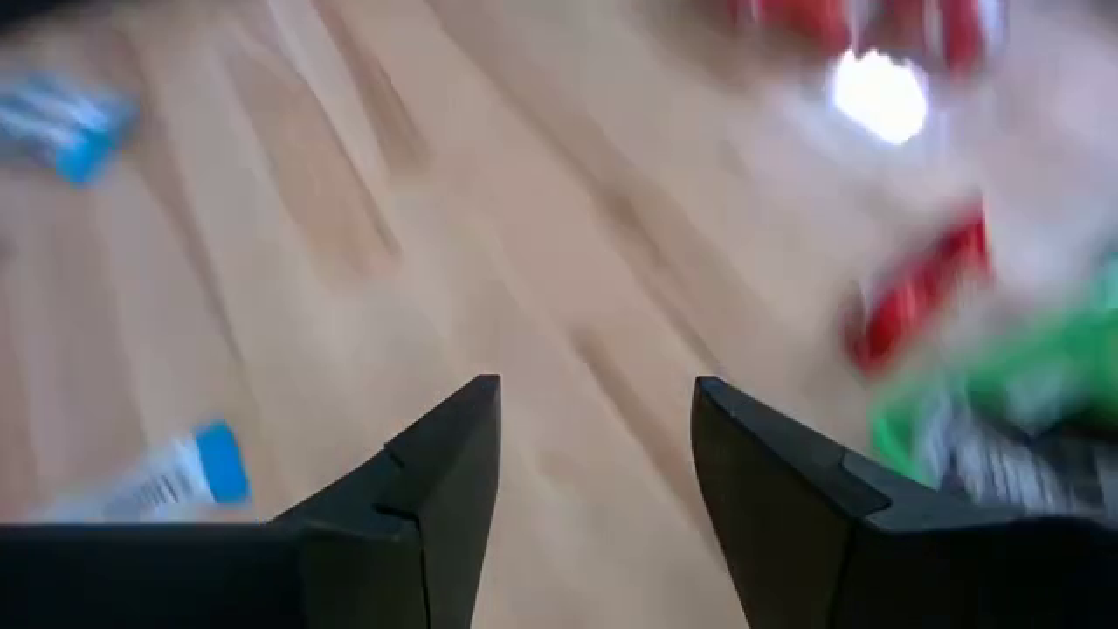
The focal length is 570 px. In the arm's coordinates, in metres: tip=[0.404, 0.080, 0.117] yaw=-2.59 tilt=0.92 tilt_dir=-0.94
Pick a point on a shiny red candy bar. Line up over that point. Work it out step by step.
Shiny red candy bar: at (891, 317)
Going straight down, the gripper lands at: (621, 533)
Offset right in the image ≈ 0.112 m
Offset up in the image ≈ 0.075 m
Image right, in the arm's axes = (cos(yaw), sin(yaw)) = (cos(-2.59), sin(-2.59)) = (-0.852, -0.524)
Image up, in the arm's axes = (-sin(yaw), cos(yaw)) = (0.524, -0.852)
Move = offset right * image right + offset up * image up = 0.112 * (-0.852, -0.524) + 0.075 * (0.524, -0.852) = (-0.056, -0.123) m
Target = tip + move = (0.404, 0.080) + (-0.056, -0.123) = (0.348, -0.043) m
Distance to move = sqrt((-0.056)^2 + (-0.123)^2) = 0.135 m
Lined up before moving (within 0.02 m)? 0.135 >= 0.02, so no
